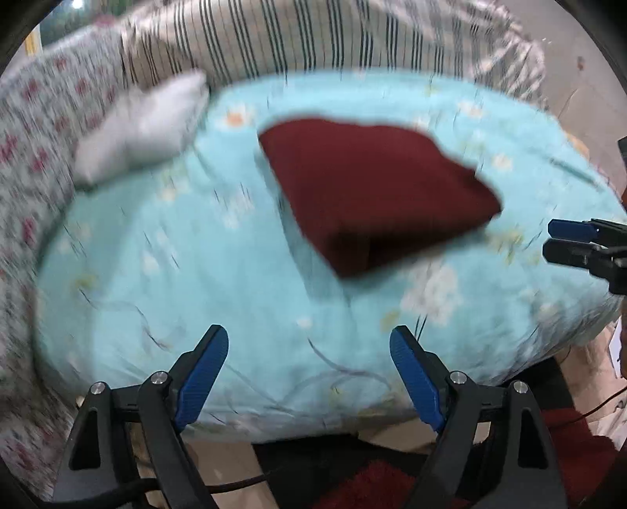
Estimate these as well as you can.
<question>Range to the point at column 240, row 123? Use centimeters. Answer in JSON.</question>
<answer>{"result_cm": 43.2}</answer>
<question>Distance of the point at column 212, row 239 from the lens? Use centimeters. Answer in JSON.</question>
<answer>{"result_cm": 25.8}</answer>
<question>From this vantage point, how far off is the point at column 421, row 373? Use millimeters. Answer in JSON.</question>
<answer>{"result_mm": 75}</answer>
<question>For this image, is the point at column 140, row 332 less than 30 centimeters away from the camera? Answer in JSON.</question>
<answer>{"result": true}</answer>
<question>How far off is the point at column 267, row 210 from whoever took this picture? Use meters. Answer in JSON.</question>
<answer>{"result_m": 0.274}</answer>
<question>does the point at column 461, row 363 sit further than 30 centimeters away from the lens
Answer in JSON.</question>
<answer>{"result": false}</answer>
